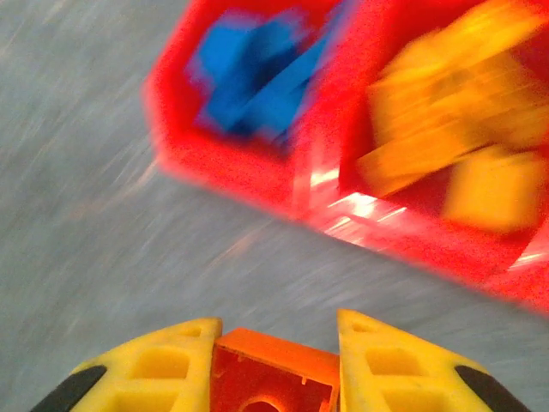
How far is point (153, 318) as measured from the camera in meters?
0.252

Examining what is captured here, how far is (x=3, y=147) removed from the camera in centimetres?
36.1

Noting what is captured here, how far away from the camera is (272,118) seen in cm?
23.2

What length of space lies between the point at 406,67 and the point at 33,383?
1.196 ft

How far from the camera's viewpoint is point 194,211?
269 millimetres

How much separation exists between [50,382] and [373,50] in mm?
331

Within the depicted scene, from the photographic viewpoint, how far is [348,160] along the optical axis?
19.5cm

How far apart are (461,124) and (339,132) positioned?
7.7 cm

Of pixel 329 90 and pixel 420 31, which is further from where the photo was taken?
pixel 420 31

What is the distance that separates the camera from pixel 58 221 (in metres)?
0.307

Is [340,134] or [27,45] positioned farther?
[27,45]

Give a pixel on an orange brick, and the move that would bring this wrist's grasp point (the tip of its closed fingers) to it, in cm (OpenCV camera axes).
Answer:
[270,382], offset (-0.2, 1.0, -0.8)

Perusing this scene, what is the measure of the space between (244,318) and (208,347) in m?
0.168

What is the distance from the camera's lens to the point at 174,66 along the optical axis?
0.715ft

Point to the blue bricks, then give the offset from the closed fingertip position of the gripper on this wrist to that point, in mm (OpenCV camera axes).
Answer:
(257,78), offset (-15, -126, 149)

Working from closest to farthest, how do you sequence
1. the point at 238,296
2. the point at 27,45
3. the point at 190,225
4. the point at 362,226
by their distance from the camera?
the point at 362,226 < the point at 238,296 < the point at 190,225 < the point at 27,45

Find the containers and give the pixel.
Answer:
[257,176]

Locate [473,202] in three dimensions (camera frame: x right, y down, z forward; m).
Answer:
(0.106, 0.000, 0.180)

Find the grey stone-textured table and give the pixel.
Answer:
(78,223)

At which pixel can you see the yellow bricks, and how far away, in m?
(455,129), 0.191 m

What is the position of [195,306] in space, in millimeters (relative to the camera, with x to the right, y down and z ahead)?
(-61, 76, 246)

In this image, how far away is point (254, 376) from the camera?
85 mm
